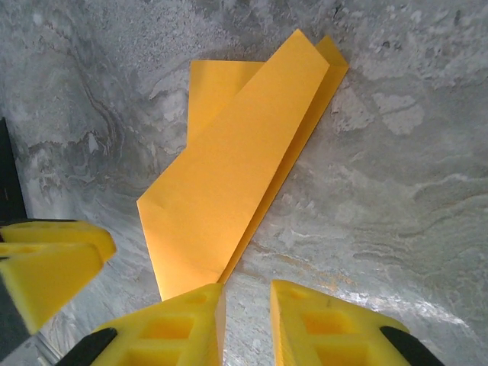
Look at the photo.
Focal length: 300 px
[request] Give the along-axis distance from the fingertip plane to the paper seen at (255, 112). Answer in m. Digits only.
[reply] 0.051
[request] Move the jaws to point at the paper seen at (255, 112): how far each way in m?
[reply] right: 0.003, then up: 0.046
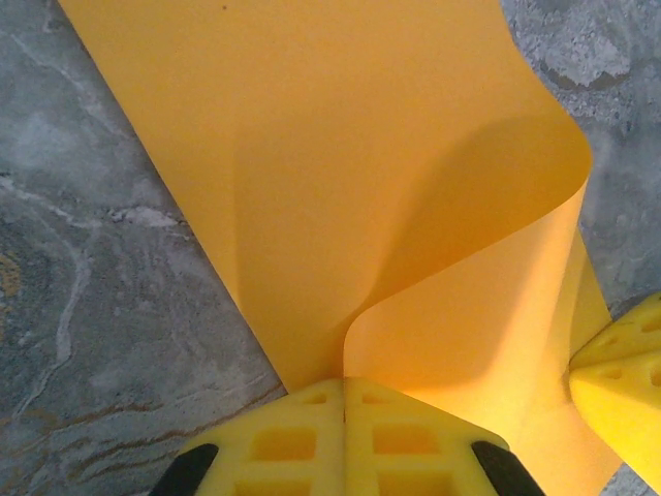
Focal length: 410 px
[request] Give the along-axis distance from the fingertip plane to the orange-yellow paper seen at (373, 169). Answer in m. Digits only.
[reply] 0.024
[request] Move the jaws to point at the orange-yellow paper: how far each way in m?
[reply] right: 0.007, then up: 0.048
